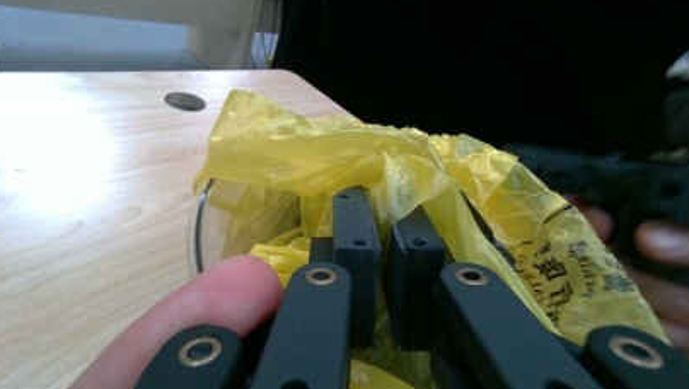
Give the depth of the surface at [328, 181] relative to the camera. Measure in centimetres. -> 12.8
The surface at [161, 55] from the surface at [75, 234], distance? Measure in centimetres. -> 204.1
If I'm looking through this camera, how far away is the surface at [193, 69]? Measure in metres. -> 2.006
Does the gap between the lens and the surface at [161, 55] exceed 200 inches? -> No
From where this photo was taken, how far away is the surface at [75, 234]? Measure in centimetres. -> 26.3
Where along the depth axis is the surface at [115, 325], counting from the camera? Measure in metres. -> 0.225
